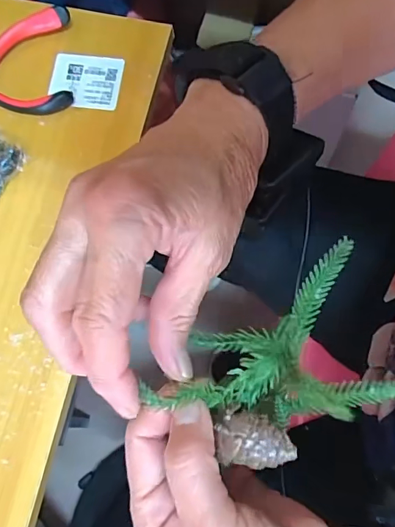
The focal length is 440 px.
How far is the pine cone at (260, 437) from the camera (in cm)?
18.6
